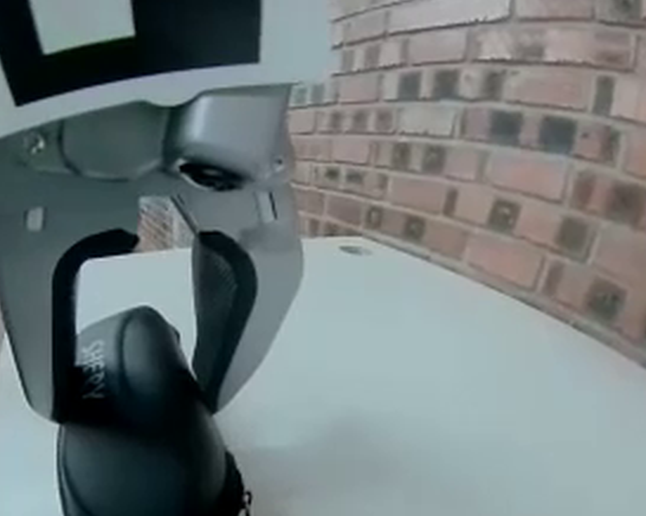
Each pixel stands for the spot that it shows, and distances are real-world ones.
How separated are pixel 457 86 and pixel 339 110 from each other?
0.921 feet

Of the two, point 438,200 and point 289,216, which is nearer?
point 289,216

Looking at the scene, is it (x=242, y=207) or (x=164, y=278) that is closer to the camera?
(x=242, y=207)

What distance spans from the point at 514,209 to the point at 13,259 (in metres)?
0.556

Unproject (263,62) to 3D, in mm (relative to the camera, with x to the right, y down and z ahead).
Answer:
(-11, -42, 77)

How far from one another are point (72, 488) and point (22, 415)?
0.383 ft

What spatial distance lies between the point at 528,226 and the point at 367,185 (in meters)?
0.322

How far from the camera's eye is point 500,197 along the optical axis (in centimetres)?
52.3

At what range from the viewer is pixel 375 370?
27.1cm

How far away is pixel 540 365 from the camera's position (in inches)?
12.61

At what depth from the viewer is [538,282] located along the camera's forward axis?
18.80 inches

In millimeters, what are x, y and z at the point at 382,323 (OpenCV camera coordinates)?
(60, 63, 359)

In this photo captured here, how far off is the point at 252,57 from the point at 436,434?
21.8 centimetres

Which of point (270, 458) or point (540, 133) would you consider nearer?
point (270, 458)

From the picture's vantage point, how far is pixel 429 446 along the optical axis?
19.4 cm

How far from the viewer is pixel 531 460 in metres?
0.192

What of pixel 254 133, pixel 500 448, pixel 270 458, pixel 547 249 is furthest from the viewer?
pixel 547 249

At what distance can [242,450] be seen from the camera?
0.551ft

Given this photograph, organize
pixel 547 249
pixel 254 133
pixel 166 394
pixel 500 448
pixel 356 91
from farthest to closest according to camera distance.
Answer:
pixel 356 91
pixel 547 249
pixel 500 448
pixel 166 394
pixel 254 133

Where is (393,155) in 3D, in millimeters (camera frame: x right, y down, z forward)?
(129, -187, 679)

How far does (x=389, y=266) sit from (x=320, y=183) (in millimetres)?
355

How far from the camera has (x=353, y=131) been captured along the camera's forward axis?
29.67 inches

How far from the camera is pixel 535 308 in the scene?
1.570 ft
